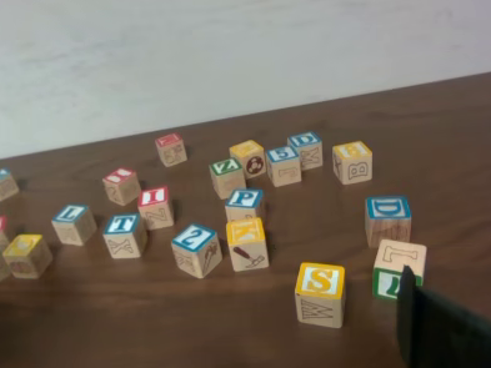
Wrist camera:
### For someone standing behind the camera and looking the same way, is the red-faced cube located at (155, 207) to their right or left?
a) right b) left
b)

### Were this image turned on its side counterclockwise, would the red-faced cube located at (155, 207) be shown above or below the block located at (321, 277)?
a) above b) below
b)

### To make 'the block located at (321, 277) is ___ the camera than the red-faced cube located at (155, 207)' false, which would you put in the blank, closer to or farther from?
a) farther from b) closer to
a)

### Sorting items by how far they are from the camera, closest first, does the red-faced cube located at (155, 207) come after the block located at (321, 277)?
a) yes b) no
a)

